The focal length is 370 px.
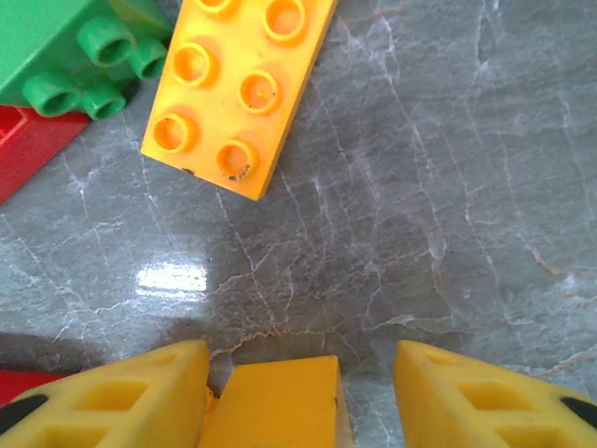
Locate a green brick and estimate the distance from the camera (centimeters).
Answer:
(76, 48), 6.9 centimeters

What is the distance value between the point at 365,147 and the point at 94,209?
0.256 ft

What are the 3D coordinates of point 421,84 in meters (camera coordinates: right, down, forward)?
(0.029, -0.033, 0.088)

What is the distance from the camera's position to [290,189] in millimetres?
97

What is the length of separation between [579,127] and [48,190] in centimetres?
14.1

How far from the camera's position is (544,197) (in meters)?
0.090

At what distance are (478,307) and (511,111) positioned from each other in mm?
51

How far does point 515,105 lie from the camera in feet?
0.283

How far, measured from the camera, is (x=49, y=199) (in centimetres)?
10.5

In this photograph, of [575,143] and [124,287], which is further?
[124,287]

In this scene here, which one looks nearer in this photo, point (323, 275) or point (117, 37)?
point (117, 37)

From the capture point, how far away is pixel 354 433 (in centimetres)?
11.1

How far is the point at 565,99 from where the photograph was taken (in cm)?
8.5

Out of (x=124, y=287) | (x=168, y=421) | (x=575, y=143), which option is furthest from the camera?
(x=124, y=287)

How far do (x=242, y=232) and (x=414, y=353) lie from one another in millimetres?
53

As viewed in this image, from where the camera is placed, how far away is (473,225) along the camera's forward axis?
94 millimetres

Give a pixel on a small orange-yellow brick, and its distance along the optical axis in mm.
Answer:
(275, 406), 92 mm

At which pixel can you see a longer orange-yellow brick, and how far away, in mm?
[238,89], 80 mm

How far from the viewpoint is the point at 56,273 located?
110mm

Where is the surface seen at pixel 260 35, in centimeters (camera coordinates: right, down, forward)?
(-0.9, -4.1, 8.0)
